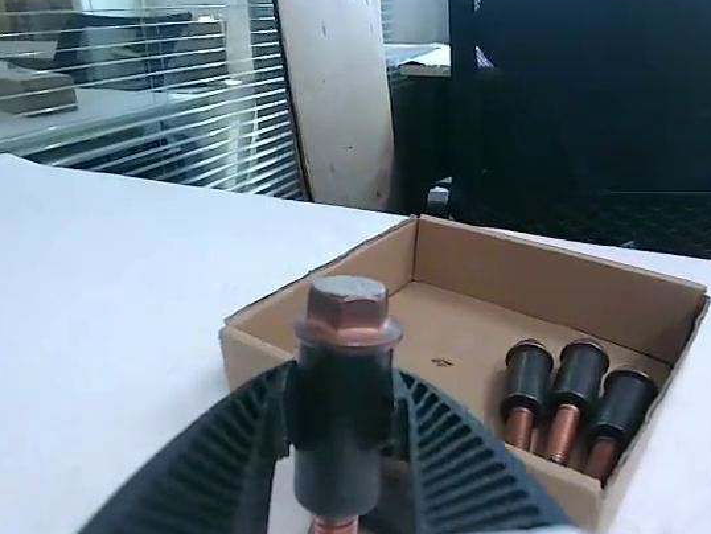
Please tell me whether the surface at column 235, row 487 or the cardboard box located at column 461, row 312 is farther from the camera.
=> Looks like the cardboard box located at column 461, row 312.
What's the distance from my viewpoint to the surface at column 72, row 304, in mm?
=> 385 mm from the camera.
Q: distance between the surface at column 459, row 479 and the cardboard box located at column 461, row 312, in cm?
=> About 27.9 cm.
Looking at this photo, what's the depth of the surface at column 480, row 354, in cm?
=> Approximately 32.6 cm.
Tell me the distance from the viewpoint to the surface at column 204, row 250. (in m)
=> Roughly 0.461 m.
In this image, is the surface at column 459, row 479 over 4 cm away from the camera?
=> yes
